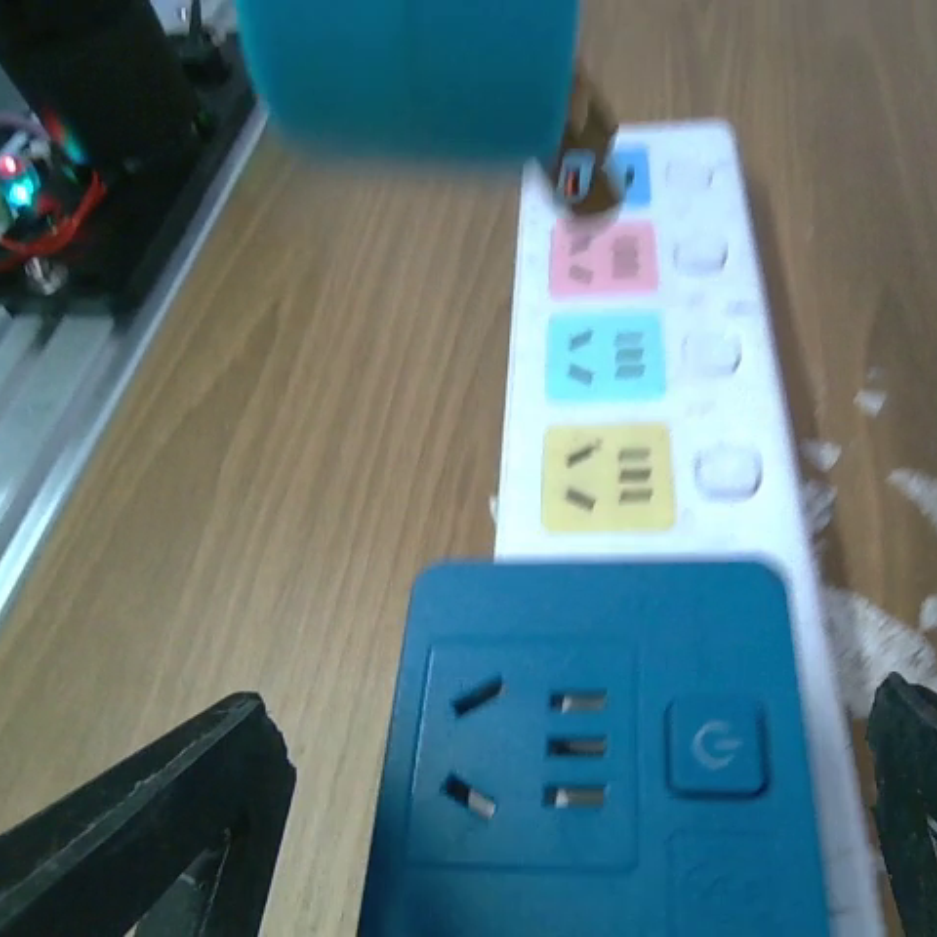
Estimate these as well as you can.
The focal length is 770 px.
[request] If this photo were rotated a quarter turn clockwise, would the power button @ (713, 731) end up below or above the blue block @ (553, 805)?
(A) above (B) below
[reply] B
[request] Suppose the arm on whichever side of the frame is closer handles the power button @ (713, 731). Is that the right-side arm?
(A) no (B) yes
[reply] B
